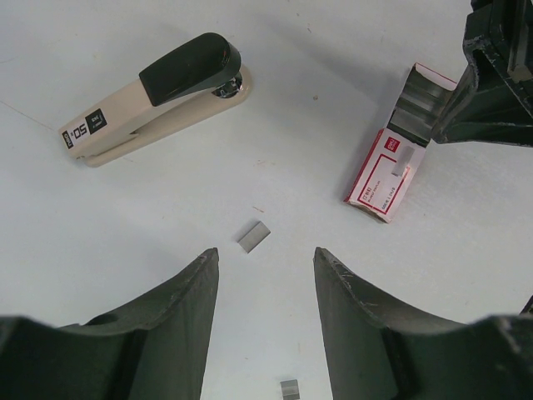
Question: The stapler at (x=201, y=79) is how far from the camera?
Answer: Depth: 20.8 centimeters.

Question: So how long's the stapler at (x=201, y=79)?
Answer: It comes to about 14.1 centimeters.

